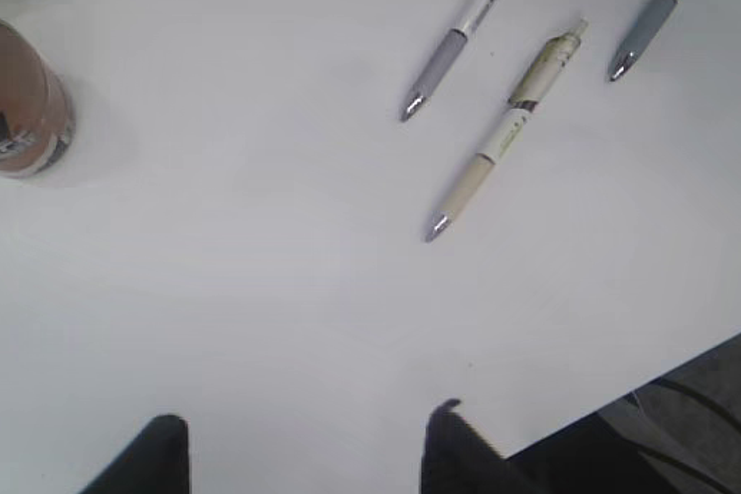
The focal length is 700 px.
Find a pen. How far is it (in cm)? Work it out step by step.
Location: (562, 47)
Endpoints: (429, 240), (578, 22)
Apparent span = √((578 - 429)² + (240 - 22)²) = 264 px
Actual span ≈ 14.7 cm
Distance from the camera = focal length · actual span / apparent span = 700 · 14.7 / 264 = 39.0 cm
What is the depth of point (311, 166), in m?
0.382
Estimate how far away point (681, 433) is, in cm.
135.3
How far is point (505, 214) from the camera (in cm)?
38.8
